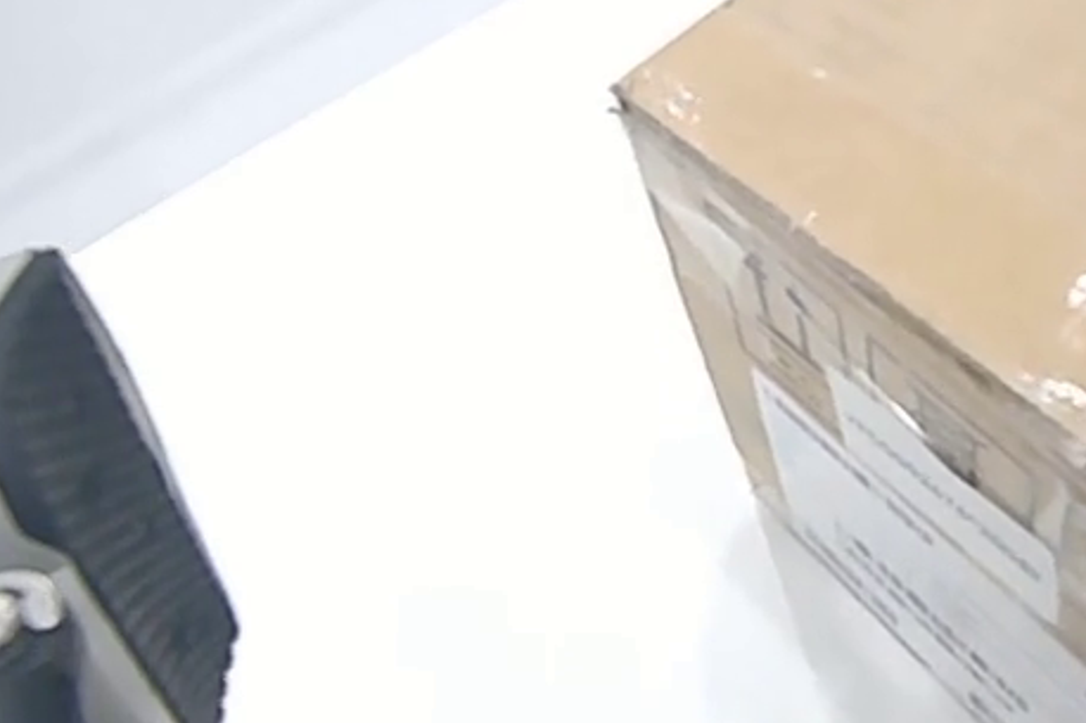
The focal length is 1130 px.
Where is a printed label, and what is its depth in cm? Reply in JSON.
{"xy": [878, 434], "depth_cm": 19.8}
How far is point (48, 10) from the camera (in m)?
1.689
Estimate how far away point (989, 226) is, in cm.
16.3
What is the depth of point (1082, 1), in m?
0.184
